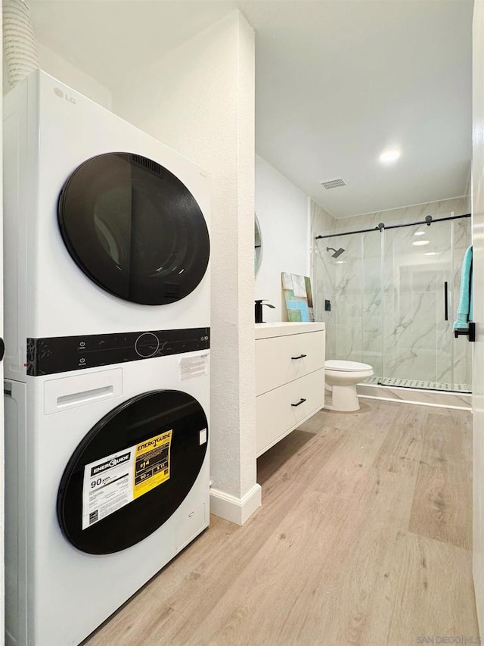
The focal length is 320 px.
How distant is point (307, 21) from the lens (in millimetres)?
1468

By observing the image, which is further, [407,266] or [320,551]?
[407,266]

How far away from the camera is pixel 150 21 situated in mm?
1438

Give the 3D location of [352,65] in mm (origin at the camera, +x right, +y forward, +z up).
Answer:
(596, 1732, 1393)

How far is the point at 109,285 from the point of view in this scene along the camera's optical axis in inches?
35.9

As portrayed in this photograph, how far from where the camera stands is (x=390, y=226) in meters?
3.61

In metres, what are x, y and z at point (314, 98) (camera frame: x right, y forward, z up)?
(0.45, 1.98, 1.39)

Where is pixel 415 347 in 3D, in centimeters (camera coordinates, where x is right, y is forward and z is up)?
(200, 369, -29)

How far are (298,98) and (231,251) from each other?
1287 mm

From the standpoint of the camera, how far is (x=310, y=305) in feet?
11.3

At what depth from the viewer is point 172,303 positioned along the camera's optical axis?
112cm

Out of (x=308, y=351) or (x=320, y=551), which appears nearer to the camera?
(x=320, y=551)

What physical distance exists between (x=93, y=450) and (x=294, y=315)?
2416 millimetres

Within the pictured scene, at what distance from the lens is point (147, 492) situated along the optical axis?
40.1 inches

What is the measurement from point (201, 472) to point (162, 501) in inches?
8.3

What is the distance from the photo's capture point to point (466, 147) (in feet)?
8.27

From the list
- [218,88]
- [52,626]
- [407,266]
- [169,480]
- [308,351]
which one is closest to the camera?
[52,626]

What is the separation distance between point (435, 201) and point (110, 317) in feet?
13.3

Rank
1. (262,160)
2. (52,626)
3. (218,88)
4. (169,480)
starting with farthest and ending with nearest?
(262,160), (218,88), (169,480), (52,626)

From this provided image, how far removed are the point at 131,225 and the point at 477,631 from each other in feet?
5.13

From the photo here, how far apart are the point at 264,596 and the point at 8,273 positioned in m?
1.25

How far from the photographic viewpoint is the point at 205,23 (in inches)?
57.3
